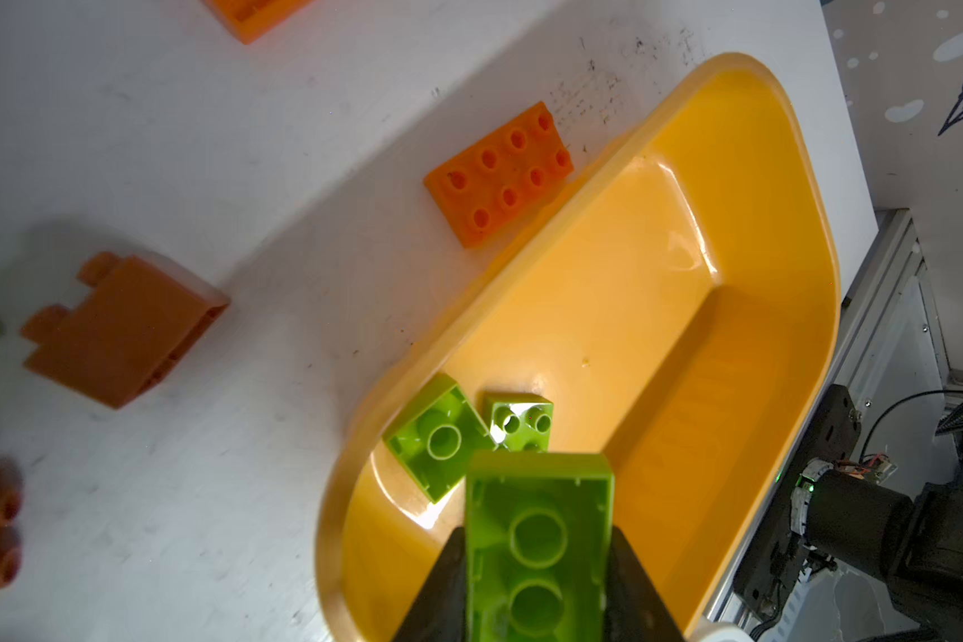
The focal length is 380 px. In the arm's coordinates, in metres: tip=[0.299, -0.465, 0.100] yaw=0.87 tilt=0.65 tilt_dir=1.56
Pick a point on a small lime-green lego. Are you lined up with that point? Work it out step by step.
Small lime-green lego: pixel (538, 498)
Spot straight below the gripper: (532, 547)
Error right in the image ≈ -0.006 m
Error up in the image ≈ 0.018 m
Image right, in the arm's axes = (cos(yaw), sin(yaw)) = (cos(0.87), sin(0.87)) = (0.645, 0.764)
Image up, in the arm's axes = (-sin(yaw), cos(yaw)) = (-0.764, 0.645)
Move = error right × image right + error up × image up = -0.006 × (0.645, 0.764) + 0.018 × (-0.764, 0.645) = (-0.018, 0.007) m
New position = tip + move = (0.299, -0.465) + (-0.018, 0.007) = (0.281, -0.458) m
Distance to move = √((-0.018)² + 0.007²) = 0.019 m
Lined up (within 0.02 m)? 0.019 < 0.02, so yes
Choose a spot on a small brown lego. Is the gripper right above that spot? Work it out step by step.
Small brown lego: pixel (112, 346)
Spot straight below the gripper: (532, 547)
Error right in the image ≈ -0.087 m
Error up in the image ≈ 0.047 m
Image right, in the arm's axes = (cos(yaw), sin(yaw)) = (cos(0.87), sin(0.87)) = (0.645, 0.764)
Image up, in the arm's axes = (-sin(yaw), cos(yaw)) = (-0.764, 0.645)
Move = error right × image right + error up × image up = -0.087 × (0.645, 0.764) + 0.047 × (-0.764, 0.645) = (-0.092, -0.036) m
New position = tip + move = (0.299, -0.465) + (-0.092, -0.036) = (0.207, -0.501) m
Distance to move = √((-0.092)² + (-0.036)²) = 0.099 m
Lined up (within 0.02 m)? 0.099 ≥ 0.02, so no
